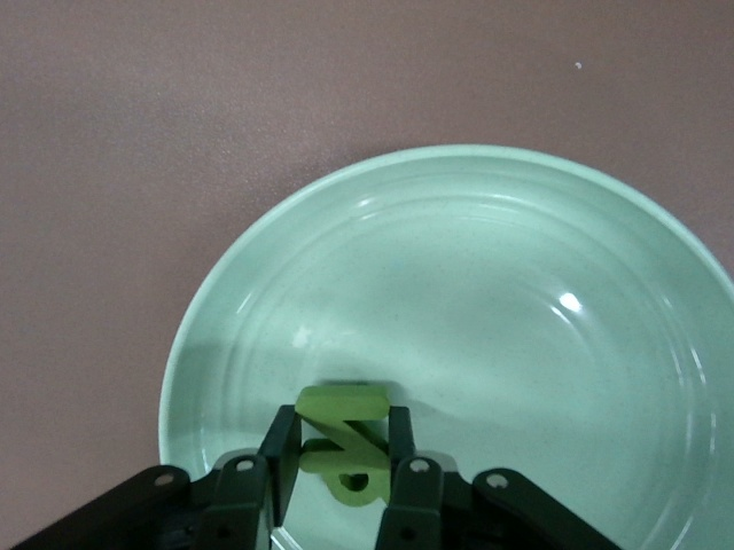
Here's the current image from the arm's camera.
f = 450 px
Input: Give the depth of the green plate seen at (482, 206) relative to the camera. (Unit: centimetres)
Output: 15.0 cm or so.
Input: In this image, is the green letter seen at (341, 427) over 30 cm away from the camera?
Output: No
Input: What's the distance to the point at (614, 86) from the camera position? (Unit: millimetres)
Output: Looks like 152 mm.
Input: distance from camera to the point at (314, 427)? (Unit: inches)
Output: I'd estimate 5.8 in.
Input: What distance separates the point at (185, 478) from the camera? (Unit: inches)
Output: 4.4 in.
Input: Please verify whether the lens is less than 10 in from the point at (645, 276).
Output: Yes
